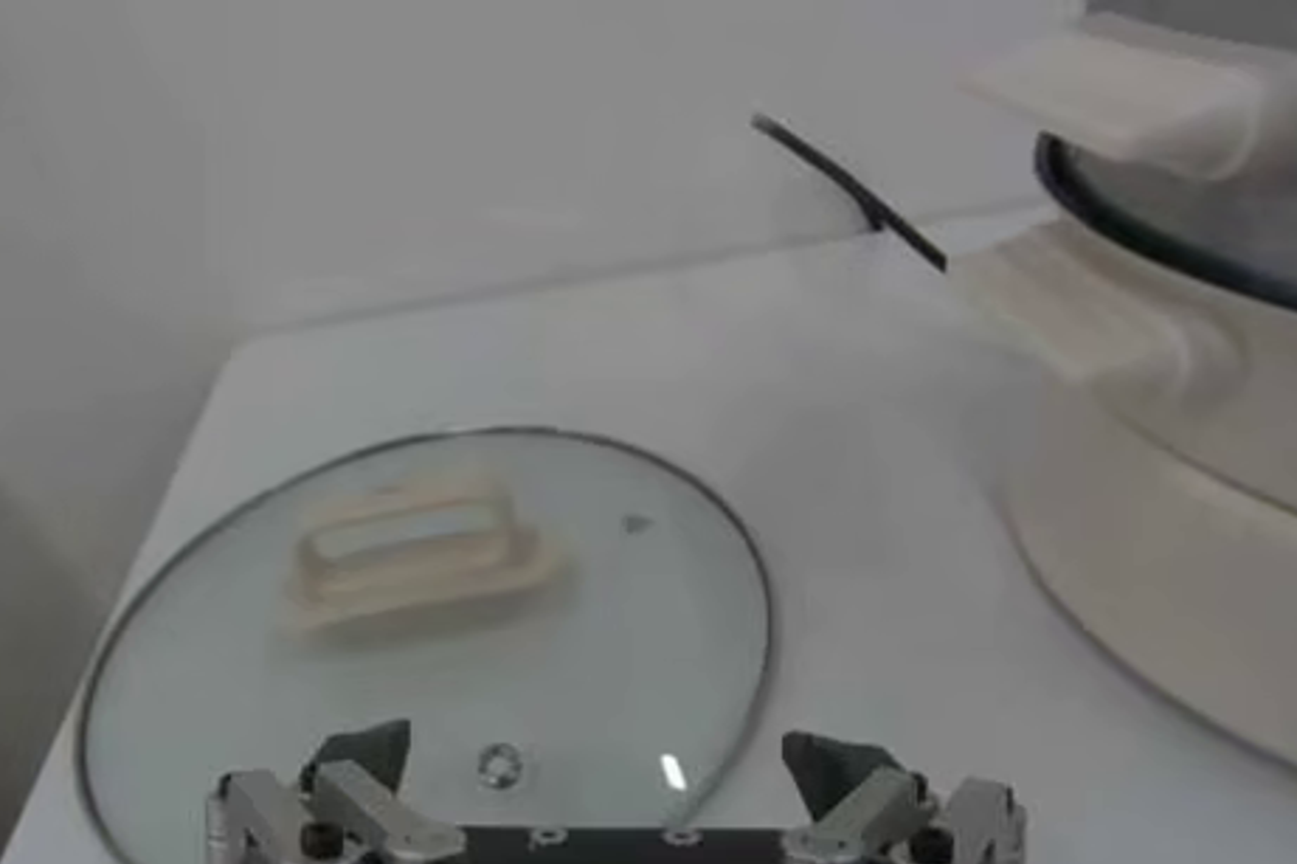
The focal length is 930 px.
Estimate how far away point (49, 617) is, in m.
0.760
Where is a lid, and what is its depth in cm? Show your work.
Location: (499, 583)
Endpoints: (79, 720), (770, 588)
Size in pixels = √((770 - 79)² + (720 - 588)²) = 703 px
Actual size ≈ 28.0 cm
Depth = focal length × actual size / size in pixels = 930 × 28.0 / 703 = 37.0 cm
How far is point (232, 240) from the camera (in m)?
0.600
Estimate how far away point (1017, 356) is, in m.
0.495
